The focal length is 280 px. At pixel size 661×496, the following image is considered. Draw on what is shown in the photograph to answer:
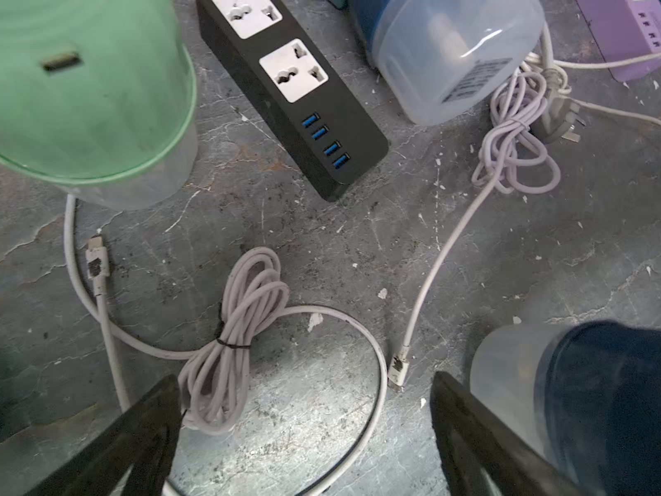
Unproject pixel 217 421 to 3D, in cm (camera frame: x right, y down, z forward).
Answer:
(-6.1, 8.7, 14.7)

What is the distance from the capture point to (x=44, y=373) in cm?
13.7

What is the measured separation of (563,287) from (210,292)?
0.276 meters

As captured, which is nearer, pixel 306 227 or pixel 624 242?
pixel 306 227

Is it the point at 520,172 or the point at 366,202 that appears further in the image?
the point at 520,172

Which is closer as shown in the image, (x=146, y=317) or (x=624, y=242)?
(x=146, y=317)

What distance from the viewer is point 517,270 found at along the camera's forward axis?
0.775 ft

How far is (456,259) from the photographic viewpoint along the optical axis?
22.2 centimetres

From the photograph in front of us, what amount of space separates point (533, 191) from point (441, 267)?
0.309 feet

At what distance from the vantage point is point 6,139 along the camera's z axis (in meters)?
0.076

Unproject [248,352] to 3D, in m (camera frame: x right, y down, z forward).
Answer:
(-0.046, 0.054, 0.153)

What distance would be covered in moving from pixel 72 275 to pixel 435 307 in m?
0.231

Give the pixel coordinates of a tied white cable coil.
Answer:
(237, 339)

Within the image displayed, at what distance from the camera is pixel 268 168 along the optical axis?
0.190 meters

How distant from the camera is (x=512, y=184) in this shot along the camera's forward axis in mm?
215

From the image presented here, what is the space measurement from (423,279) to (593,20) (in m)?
0.341

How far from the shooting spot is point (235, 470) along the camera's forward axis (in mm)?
158

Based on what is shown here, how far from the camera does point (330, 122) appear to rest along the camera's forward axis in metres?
0.176
